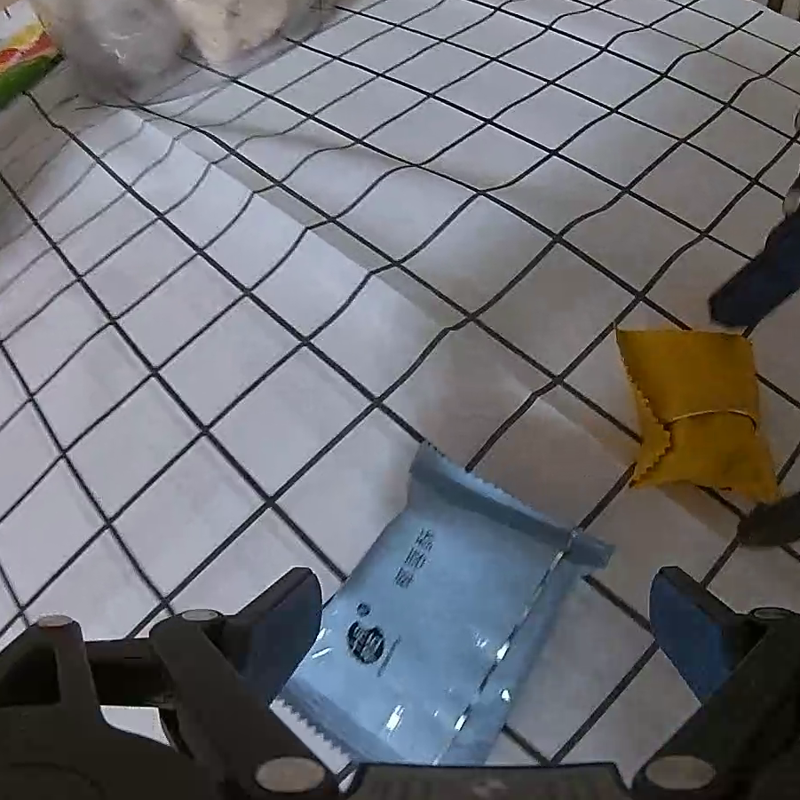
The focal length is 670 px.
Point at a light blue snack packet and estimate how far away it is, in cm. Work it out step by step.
Position in the image: (416, 664)
Edge pixels: (353, 574), (524, 677)
Size in pixels = sqrt((524 - 353)^2 + (677 - 574)^2) = 200 px
Actual size ≈ 5.1 cm
Depth = focal length * actual size / size in pixels = 670 * 5.1 / 200 = 17.1 cm
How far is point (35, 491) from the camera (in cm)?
20.1
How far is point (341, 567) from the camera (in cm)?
18.7
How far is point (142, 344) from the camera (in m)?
0.230
